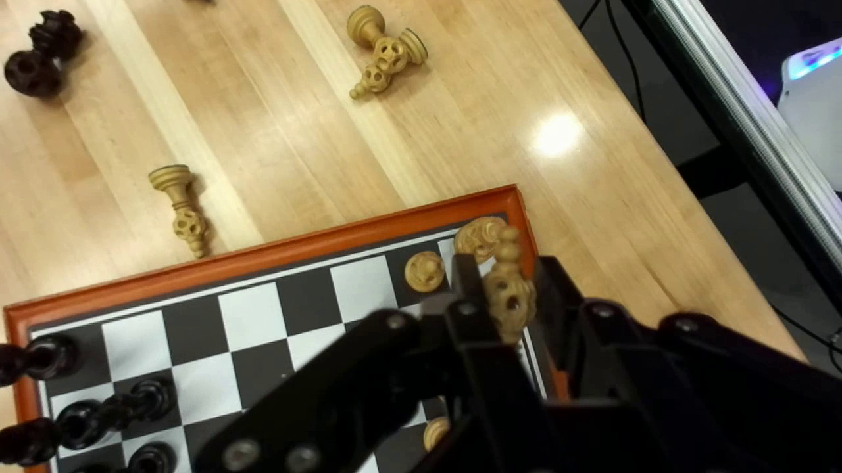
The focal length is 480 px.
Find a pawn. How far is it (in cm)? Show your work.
Position in the image: (45, 360)
Opposite edges: (34, 339), (40, 380)
Apparent size = sqrt((40 - 34)**2 + (380 - 339)**2) = 41 px
Physical size ~ 2.6 cm
Distance = focal length * physical size / apparent size = 480 * 2.6 / 41 = 30.4 cm
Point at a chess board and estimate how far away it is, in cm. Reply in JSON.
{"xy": [214, 324], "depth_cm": 33.3}
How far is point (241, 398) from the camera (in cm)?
32.6
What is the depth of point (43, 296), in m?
0.348
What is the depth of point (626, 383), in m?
0.092
